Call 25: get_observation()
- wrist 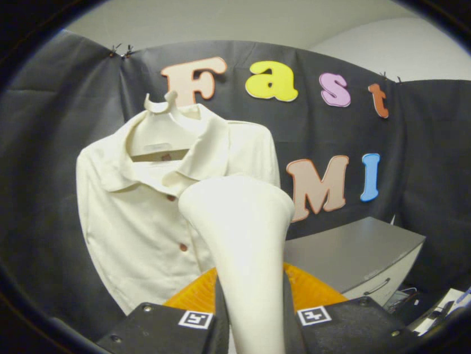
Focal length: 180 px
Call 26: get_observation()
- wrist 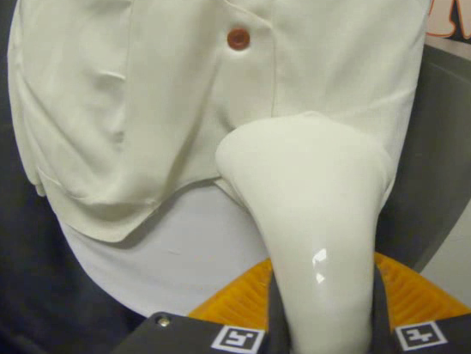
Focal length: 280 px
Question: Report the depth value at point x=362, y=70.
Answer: around 0.150 m

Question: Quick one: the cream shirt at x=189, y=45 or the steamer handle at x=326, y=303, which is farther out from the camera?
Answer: the cream shirt

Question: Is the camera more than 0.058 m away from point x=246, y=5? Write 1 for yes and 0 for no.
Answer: 1

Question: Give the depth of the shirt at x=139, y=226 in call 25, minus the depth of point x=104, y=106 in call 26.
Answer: 0.077 m

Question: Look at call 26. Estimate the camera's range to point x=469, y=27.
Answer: around 0.372 m

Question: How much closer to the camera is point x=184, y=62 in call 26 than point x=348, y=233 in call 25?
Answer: 0.349 m

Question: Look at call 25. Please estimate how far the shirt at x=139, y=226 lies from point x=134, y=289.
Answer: around 0.180 m

